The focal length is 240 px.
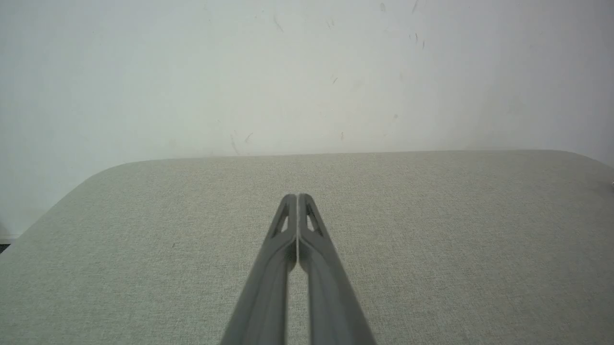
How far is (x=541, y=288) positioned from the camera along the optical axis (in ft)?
0.71

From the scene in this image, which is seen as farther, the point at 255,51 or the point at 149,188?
the point at 255,51

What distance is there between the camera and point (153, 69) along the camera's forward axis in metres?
0.46

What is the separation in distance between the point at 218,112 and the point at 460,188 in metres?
0.48

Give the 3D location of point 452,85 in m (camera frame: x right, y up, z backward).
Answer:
(0.324, 0.195, -0.526)

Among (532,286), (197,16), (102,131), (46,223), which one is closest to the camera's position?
(532,286)

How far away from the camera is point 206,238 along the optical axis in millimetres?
272

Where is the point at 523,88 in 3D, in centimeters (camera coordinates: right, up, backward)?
(51.0, 19.9, -54.2)

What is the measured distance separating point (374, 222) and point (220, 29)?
0.43 meters

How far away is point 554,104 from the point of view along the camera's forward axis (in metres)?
0.57

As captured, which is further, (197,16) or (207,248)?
(197,16)

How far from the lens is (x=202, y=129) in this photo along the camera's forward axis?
0.55m

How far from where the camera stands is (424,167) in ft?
1.29

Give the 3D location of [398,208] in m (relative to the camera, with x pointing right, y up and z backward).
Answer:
(0.116, -0.046, -0.307)

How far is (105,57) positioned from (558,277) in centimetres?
74.8

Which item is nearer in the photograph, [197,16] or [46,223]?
[46,223]

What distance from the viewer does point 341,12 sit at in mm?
426

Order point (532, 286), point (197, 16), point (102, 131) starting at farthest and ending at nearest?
1. point (102, 131)
2. point (197, 16)
3. point (532, 286)

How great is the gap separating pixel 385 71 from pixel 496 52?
9.50 inches

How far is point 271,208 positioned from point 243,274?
97 mm

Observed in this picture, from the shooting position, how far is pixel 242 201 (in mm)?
331

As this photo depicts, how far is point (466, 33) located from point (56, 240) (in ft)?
2.47

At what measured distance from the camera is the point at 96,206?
1.130ft
